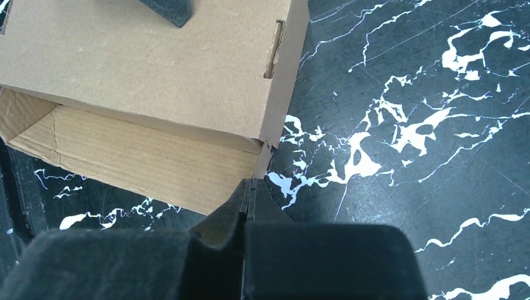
Operator: Could you work out how far sideways the hand has to go to line up with the box at pixel (144, 102)? Tell me briefly.
Robot: About 6 centimetres left.
Operator: How far in the gripper's pointing direction does the box at pixel (144, 102) lie beyond the fingertips? Tell me briefly.
Robot: Something like 3 centimetres.
